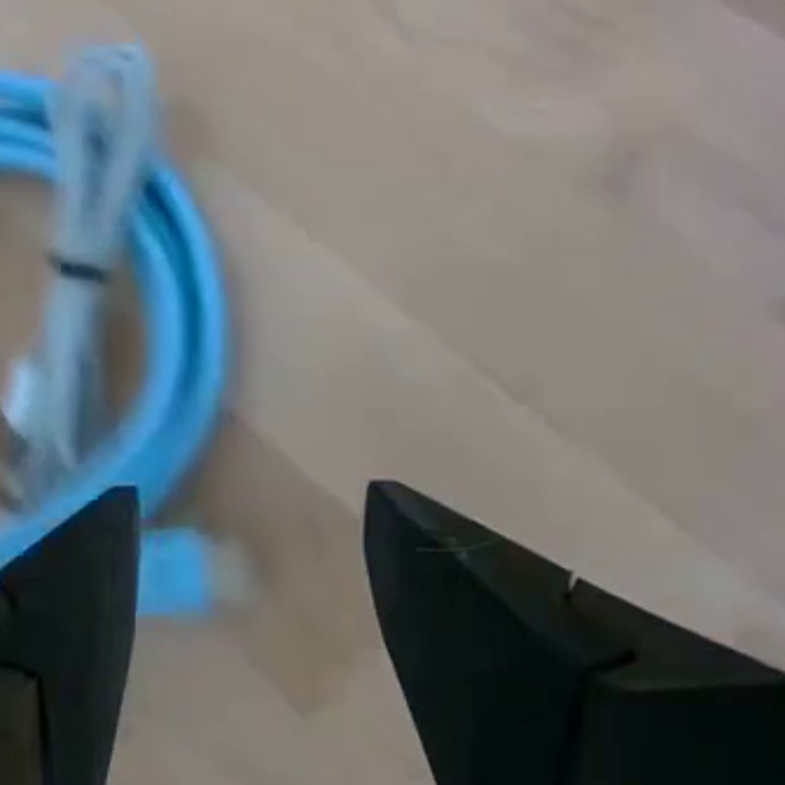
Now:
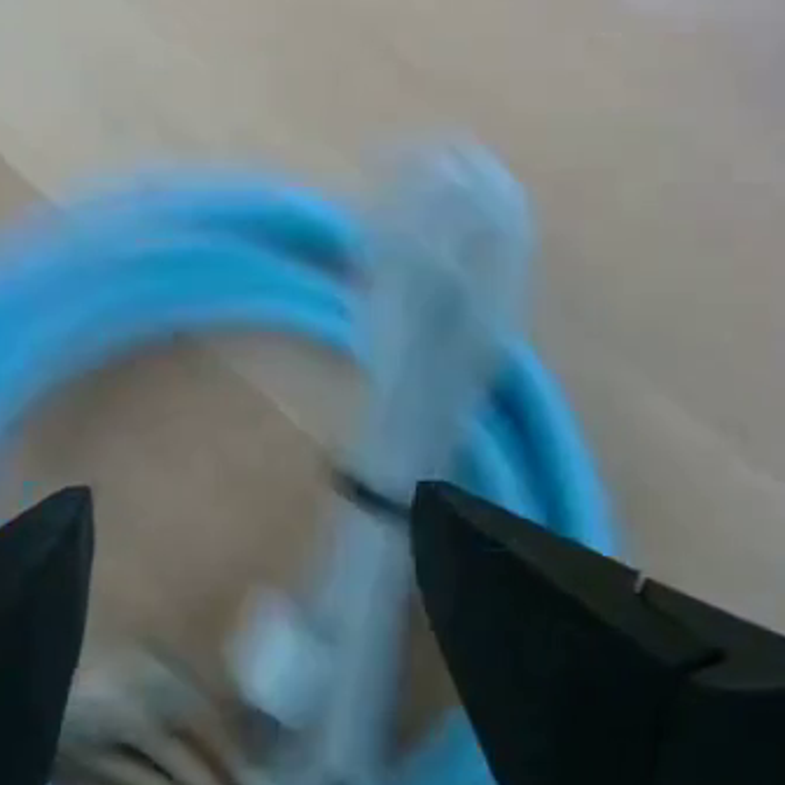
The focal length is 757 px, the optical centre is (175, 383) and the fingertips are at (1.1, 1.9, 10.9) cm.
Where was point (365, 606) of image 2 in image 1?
[65, 348]
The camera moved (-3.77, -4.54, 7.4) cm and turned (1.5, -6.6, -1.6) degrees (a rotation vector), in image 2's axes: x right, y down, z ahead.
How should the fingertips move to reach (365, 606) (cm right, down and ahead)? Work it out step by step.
Same point in image 1: (65, 348)
Lens distortion: small
Without the rotation = (65, 348) rotated by (-1.5, 6.6, 1.6) degrees = (154, 366)
Shift in y = 366 - 606 = -240 px
Pixels from centre = 366 - 383 = -17 px
Depth = (focal length × move down - pixels from centre × move ahead) / shift = (757 × (-4.54) - (-17) × 7.4) / (-240) = (-3436.78 - (-125.8)) / (-240) = -3310.98 / (-240) = 13.8 cm
Right of the camera = (x - centre x) × depth / focal length = (365 - 175) × 13.8 / 757 = 3.5 cm
Down from the camera = (y - centre y) × depth / focal length = (606 - 383) × 13.8 / 757 = 4.1 cm
Offset = (right, down, depth) - fingertips = (3.5, 4.1, 13.8) - (1.1, 1.9, 10.9) = (2.4, 2.2, 2.9) cm
Would the fingertips close on that exact spot? no
